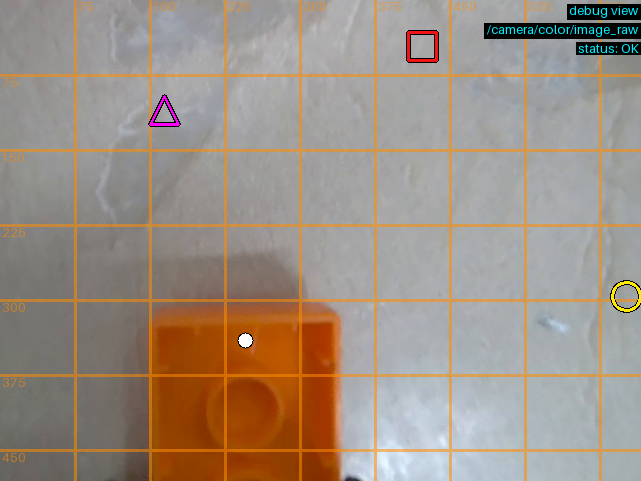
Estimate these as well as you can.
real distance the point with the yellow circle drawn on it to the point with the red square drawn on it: 0.064 meters
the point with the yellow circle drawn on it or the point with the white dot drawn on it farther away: the point with the yellow circle drawn on it
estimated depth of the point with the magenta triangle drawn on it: 0.091 meters
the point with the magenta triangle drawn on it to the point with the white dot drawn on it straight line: 0.042 meters
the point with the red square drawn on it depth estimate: 0.104 meters
